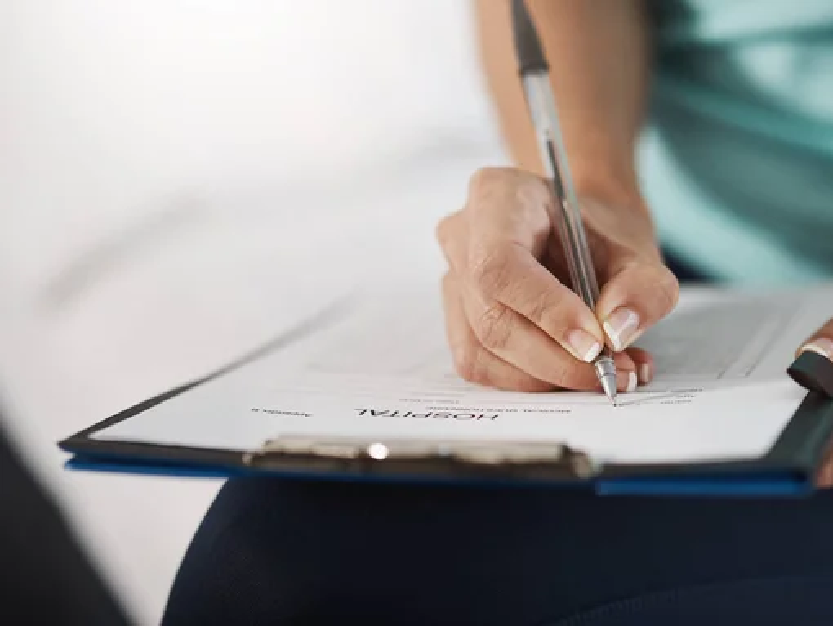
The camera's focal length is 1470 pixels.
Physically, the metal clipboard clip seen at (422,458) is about 9.9 cm in length.
